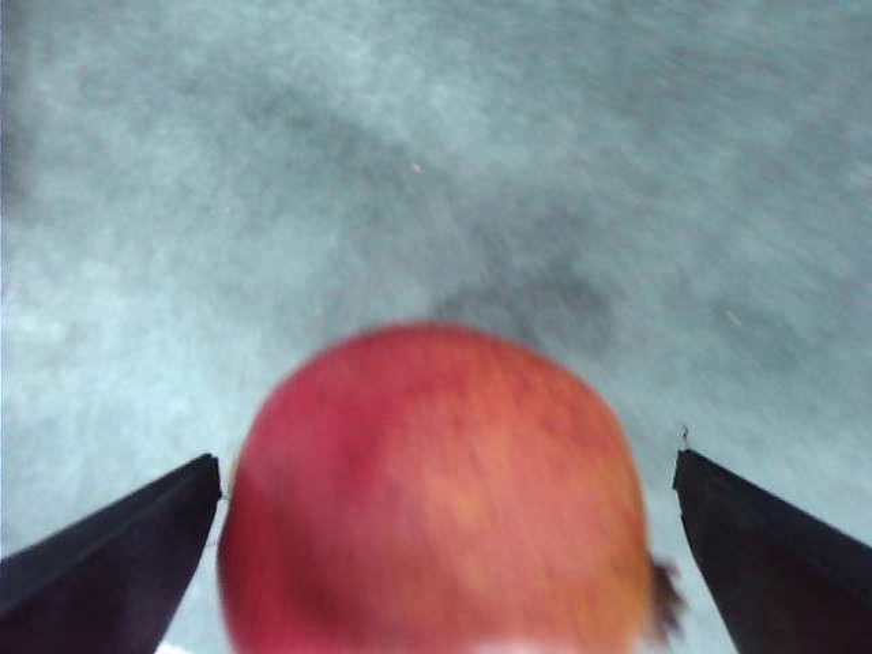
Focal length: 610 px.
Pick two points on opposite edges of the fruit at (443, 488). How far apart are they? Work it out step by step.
Real span ≈ 6.8 cm
Edge pixels: (233, 488), (639, 488)
Apparent span = 639 − 233 = 406 px
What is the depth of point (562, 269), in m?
0.136
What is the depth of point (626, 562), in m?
0.093
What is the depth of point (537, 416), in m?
0.098
